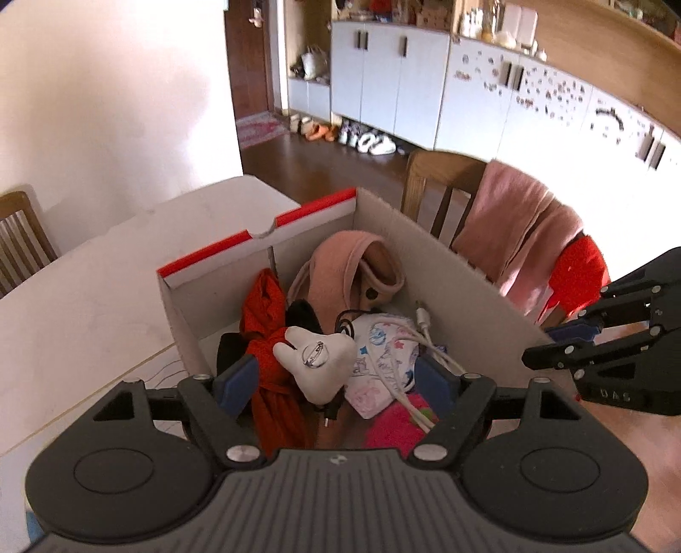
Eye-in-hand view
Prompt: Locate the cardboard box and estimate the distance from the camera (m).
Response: x=468, y=294, 0.25 metres

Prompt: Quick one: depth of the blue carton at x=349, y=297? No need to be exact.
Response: no blue carton in view

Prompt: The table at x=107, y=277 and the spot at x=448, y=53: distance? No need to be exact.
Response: approx. 1.89 metres

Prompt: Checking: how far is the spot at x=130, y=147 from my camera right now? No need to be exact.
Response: approx. 0.90 metres

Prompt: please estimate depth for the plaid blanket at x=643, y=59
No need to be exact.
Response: not in frame

